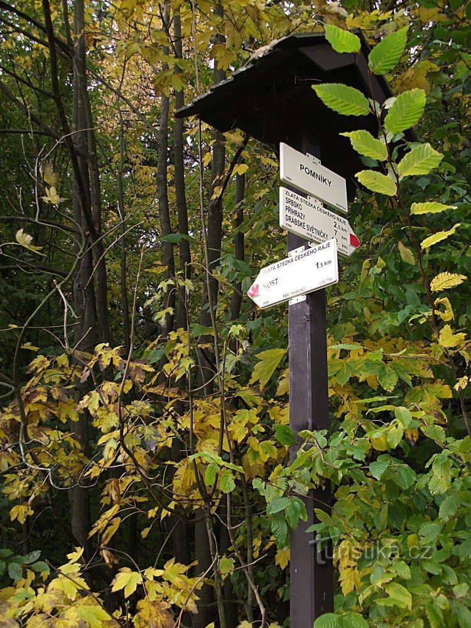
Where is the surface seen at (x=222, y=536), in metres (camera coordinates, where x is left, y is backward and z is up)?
(0.09, -3.66, -1.56)

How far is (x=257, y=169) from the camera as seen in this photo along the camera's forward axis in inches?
174

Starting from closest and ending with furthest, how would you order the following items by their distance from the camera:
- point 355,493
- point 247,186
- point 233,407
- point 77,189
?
point 355,493 → point 233,407 → point 77,189 → point 247,186

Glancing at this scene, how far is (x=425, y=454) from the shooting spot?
7.93ft

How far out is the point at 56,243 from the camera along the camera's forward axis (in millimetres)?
6543

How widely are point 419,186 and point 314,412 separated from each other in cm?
146

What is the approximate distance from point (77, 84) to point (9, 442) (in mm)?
2827

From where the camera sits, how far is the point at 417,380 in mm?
2949

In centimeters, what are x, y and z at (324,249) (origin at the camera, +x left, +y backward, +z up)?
(-30, -180, 22)

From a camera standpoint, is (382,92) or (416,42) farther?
(416,42)

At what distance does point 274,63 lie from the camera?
1936mm

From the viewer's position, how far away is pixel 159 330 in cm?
558

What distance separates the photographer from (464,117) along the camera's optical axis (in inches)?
134

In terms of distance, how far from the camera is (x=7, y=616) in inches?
72.4

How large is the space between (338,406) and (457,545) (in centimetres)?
182

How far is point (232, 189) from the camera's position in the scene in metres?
4.64

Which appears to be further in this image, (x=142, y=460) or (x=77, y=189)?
(x=77, y=189)

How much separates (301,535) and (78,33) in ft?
12.8

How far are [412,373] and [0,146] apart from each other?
5.89 metres

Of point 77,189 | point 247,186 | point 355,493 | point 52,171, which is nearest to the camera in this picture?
point 355,493

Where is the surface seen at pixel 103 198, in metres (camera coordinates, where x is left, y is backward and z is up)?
(1.86, -7.38, 1.62)

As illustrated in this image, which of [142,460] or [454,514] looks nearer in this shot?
[454,514]

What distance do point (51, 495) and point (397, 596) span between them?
2.10 meters
